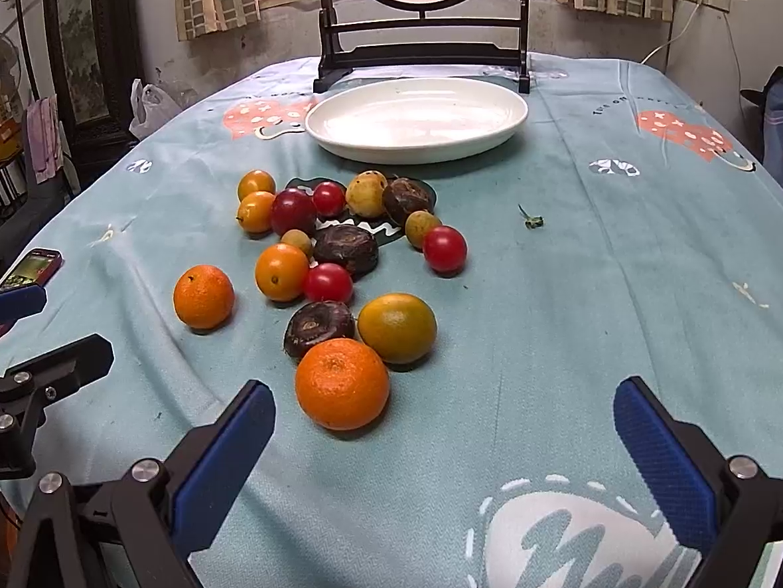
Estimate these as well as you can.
[INFO] the small red tomato at (x=442, y=247) width, estimated (inches): 1.1
[INFO] the small red tomato at (x=442, y=247) → the white plate at (x=409, y=121) length (inches): 10.8
[INFO] the white plate depth (inches): 19.0
[INFO] depth of the small red tomato at (x=442, y=247) (inches): 10.5
